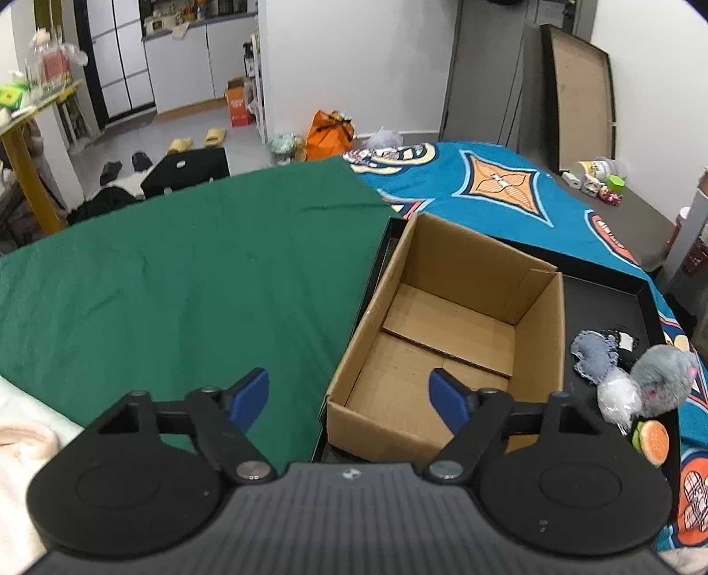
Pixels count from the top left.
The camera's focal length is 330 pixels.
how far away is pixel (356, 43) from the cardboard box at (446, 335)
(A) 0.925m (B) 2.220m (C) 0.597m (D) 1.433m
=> (D)
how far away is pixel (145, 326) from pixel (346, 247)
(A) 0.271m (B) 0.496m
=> (A)
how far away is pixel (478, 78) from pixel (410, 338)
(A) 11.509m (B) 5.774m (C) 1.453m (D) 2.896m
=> (C)
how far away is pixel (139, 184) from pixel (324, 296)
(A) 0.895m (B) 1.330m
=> (B)
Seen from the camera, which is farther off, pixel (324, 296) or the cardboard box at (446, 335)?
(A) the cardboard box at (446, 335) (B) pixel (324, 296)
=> (B)
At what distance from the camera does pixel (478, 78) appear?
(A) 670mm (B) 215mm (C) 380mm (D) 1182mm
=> (D)
